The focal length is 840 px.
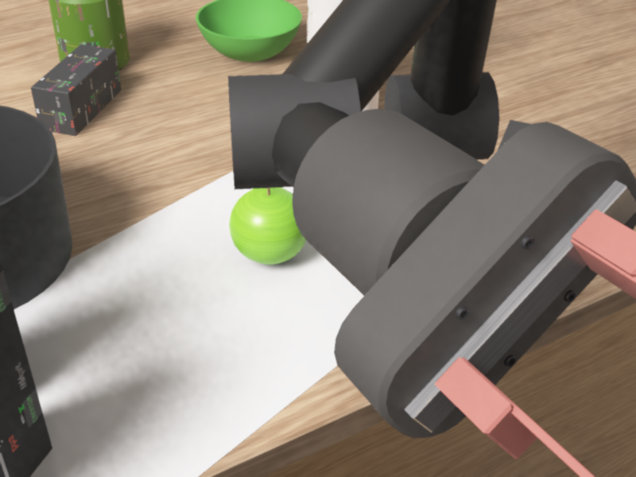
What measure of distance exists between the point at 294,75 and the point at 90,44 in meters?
0.54

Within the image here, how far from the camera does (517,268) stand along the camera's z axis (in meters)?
0.30

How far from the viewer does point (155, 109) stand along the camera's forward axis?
0.89 m

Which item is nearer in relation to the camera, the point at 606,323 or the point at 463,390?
the point at 463,390

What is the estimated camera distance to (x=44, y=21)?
3.448 feet

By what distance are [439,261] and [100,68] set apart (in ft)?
2.10

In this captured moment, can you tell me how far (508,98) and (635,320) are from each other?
3.334 ft

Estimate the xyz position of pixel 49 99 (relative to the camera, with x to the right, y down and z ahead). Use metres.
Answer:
(-0.261, -0.135, 0.822)

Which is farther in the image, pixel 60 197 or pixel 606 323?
pixel 606 323

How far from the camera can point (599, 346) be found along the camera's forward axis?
170.7cm

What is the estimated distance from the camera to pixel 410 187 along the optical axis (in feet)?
1.06

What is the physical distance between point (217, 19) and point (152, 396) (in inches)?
22.21

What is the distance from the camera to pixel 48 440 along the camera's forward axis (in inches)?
21.10

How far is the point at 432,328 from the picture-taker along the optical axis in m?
0.30

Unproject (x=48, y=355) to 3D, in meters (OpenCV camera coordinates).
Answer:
(-0.193, 0.084, 0.607)

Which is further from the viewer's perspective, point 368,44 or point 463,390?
point 368,44

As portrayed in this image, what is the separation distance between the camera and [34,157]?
2.328ft
